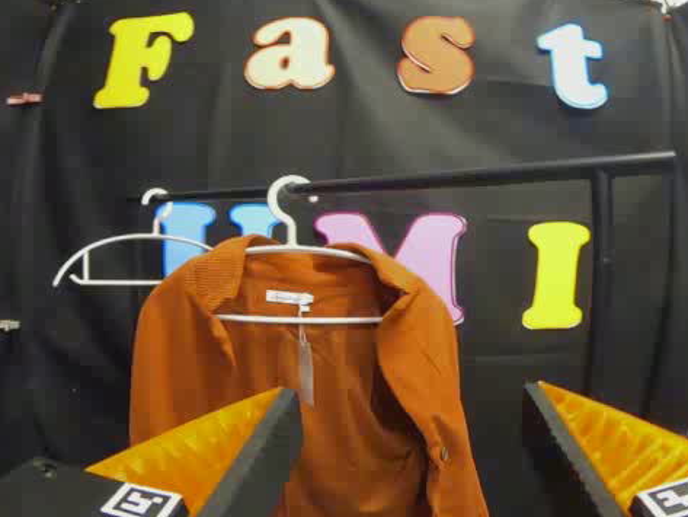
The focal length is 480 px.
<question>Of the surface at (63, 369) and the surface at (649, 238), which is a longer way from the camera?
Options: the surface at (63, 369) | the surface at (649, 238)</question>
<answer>the surface at (63, 369)</answer>
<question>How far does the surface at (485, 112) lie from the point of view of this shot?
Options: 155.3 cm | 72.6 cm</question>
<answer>72.6 cm</answer>
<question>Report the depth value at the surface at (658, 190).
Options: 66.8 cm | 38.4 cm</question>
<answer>66.8 cm</answer>
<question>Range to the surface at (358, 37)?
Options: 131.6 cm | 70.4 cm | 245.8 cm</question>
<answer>70.4 cm</answer>
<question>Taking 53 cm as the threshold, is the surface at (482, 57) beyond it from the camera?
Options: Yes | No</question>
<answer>Yes</answer>
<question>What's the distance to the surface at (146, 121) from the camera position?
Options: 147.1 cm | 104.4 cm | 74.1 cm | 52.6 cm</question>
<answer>74.1 cm</answer>
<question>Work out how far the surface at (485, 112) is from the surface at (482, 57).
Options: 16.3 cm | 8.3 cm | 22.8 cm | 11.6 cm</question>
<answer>11.6 cm</answer>
